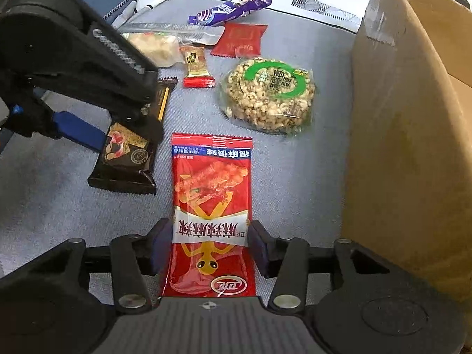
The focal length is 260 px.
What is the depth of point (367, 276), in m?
0.061
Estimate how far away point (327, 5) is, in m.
0.359
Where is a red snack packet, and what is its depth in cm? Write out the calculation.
Pixel: (210, 209)
Opposite edges: (173, 215), (251, 217)
Size in the image = √((251 − 173)² + (217 − 215)²) = 78 px
True size ≈ 4.4 cm
Distance = focal length × true size / size in the image = 260 × 4.4 / 78 = 14.7 cm
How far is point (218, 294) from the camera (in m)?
0.124
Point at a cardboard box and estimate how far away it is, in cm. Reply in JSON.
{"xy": [398, 138], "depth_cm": 11.5}
